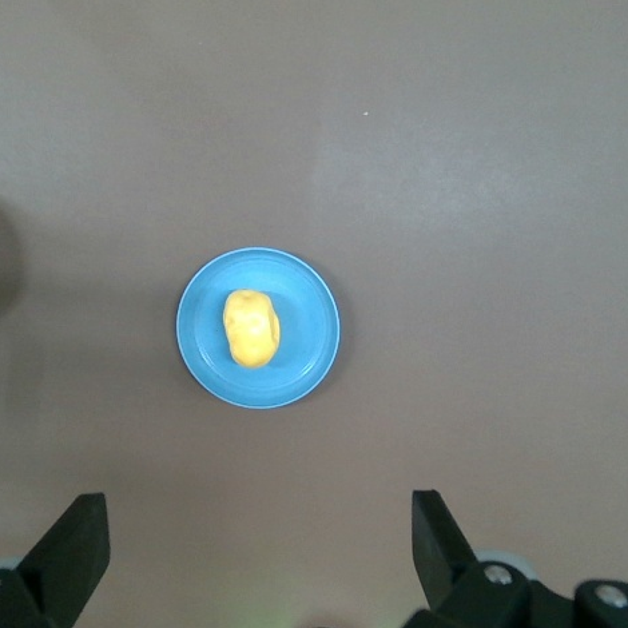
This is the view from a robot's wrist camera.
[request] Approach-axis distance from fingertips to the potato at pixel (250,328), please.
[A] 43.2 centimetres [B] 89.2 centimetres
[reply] [A]
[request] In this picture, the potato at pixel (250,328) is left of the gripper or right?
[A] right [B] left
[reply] [B]
